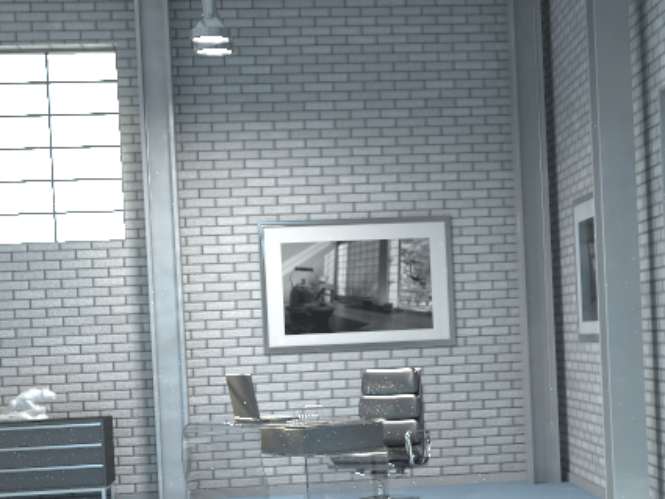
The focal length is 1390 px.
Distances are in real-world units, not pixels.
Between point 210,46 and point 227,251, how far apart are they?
199 centimetres

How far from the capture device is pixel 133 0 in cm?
1092

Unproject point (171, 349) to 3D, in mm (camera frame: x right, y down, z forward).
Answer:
(-1199, 756, 10546)

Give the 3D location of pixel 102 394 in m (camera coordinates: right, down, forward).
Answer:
(-1.74, 1.11, 10.73)

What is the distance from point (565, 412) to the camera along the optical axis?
34.8 ft

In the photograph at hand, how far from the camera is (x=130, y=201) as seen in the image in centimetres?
1083

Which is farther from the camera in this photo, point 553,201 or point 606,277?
point 553,201

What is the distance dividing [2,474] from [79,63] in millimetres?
3209

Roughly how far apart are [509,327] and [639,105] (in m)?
3.16

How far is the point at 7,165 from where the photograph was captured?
434 inches

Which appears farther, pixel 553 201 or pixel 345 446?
pixel 553 201

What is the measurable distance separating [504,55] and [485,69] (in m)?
0.19

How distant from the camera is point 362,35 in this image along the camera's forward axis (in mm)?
10951

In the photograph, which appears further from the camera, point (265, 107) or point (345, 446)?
point (265, 107)

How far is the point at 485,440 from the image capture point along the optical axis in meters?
10.8

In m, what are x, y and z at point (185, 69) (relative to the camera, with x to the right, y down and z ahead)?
(-1.10, -1.36, 10.90)

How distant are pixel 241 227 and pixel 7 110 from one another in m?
2.00

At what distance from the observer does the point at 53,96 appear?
1106 cm

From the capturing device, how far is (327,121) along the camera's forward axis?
10901mm

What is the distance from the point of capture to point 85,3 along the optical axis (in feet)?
35.8

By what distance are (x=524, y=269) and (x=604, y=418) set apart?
279cm
